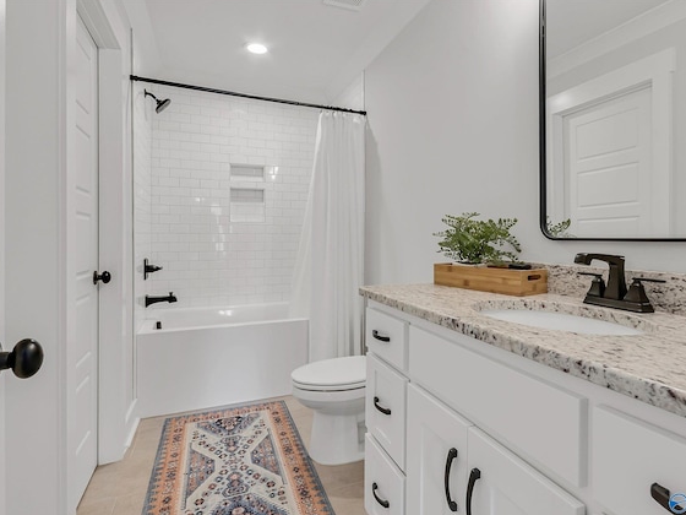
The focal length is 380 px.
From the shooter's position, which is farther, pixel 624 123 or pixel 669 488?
pixel 624 123

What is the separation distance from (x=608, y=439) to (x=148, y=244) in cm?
325

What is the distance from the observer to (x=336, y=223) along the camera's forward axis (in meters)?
2.69

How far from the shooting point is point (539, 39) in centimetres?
139

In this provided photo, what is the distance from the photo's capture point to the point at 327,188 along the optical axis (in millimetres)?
2684

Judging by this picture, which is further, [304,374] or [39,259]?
[304,374]

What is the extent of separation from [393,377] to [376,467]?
0.39 metres

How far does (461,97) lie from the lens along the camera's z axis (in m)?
1.83

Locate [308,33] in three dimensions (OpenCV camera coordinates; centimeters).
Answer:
(-23, -150, 255)

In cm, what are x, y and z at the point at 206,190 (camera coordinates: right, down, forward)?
(-122, -60, 341)

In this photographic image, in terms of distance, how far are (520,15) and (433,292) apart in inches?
45.7

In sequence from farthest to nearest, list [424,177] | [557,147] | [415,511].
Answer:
1. [424,177]
2. [557,147]
3. [415,511]

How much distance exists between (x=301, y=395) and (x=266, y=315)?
1759 millimetres

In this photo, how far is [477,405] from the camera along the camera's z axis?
32.2 inches

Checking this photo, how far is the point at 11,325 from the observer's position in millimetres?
804

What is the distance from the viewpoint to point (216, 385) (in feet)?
8.32

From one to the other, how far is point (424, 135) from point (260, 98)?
1.12 metres

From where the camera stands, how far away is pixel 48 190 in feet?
2.71

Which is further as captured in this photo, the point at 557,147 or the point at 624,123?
the point at 557,147

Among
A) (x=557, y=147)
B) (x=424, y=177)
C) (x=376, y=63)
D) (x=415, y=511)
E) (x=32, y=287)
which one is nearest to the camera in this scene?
(x=32, y=287)

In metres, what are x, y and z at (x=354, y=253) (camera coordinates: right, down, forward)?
(0.09, -0.03, 2.74)

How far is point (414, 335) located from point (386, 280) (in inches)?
59.1

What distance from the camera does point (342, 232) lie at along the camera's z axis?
271 centimetres
